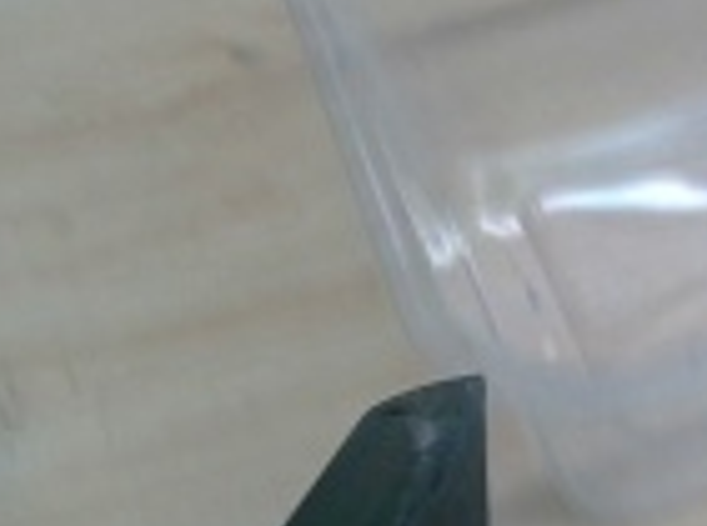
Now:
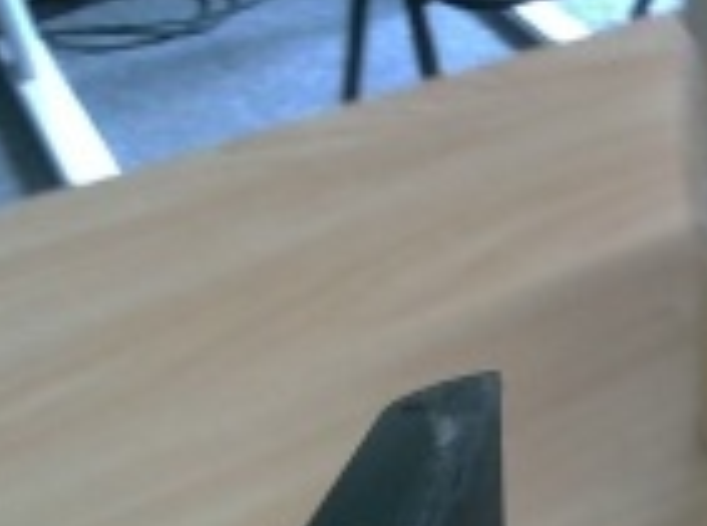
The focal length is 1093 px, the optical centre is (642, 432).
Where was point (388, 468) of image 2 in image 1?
on the gripper
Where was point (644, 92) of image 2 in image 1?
out of view
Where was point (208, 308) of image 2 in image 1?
out of view
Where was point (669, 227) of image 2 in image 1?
out of view
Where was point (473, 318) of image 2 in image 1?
out of view
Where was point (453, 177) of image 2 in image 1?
out of view
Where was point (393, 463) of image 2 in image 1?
on the gripper
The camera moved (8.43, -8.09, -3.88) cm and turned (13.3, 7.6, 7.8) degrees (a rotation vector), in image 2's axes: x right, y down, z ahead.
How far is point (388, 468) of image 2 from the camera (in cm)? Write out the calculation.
Match in image 1: it moves with the camera, so can't triangulate
Depth by eye ≈ 8.8 cm
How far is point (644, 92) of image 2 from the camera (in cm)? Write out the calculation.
Match in image 1: out of view, so can't triangulate
Depth by eye ≈ 48.1 cm
